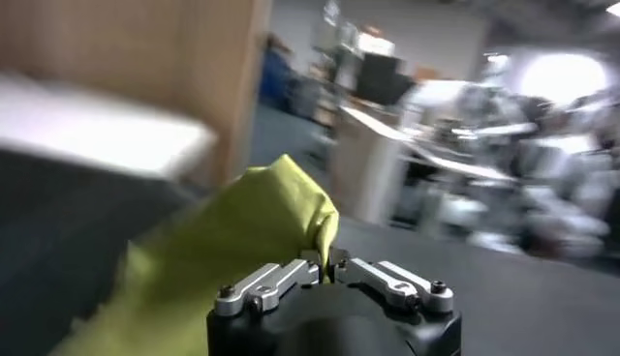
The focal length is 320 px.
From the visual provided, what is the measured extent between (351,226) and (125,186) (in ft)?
1.367

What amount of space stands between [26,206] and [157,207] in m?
0.129

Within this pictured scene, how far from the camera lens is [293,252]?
26.0 centimetres

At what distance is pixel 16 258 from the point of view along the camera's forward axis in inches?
10.61

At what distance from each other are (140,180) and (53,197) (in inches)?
4.28

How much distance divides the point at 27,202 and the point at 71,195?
4.0cm

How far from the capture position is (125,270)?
308mm

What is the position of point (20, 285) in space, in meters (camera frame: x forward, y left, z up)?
(0.254, 0.233, -0.086)

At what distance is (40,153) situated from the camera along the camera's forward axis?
0.385 m

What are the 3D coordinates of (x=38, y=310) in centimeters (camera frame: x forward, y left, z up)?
(24.6, 21.2, -10.2)

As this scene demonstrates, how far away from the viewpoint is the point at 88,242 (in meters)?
0.319

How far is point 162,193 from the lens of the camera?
44.0 centimetres

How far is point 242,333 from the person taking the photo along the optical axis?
0.143 m

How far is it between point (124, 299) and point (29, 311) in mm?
63

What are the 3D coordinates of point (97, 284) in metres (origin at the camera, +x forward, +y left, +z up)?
(0.287, 0.194, -0.096)

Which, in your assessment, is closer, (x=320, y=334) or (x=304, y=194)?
(x=320, y=334)

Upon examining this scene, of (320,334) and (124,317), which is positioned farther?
(124,317)

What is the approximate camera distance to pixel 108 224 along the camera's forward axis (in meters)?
0.349

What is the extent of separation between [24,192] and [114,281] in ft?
0.470

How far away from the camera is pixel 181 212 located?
0.430 meters
